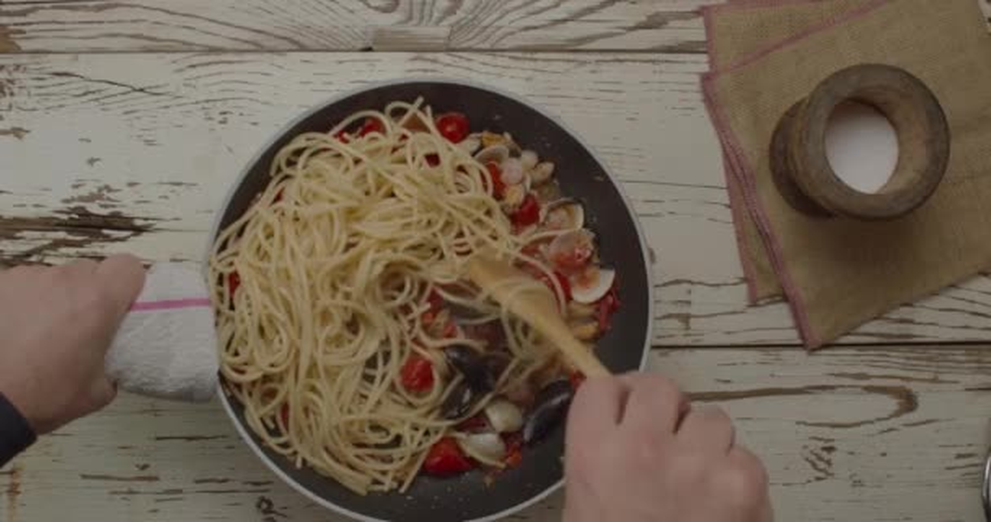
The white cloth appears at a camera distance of 898 mm.
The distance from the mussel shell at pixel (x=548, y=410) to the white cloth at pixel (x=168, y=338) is 245 mm.
